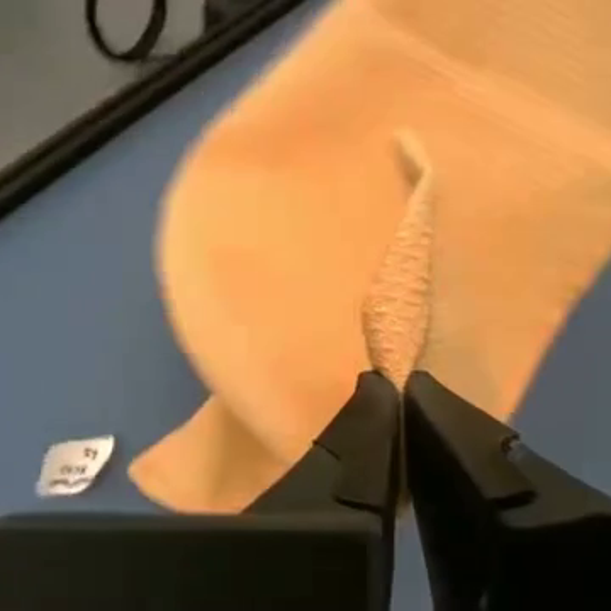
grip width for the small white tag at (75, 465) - 0.042 metres
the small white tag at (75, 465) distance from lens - 0.355 metres
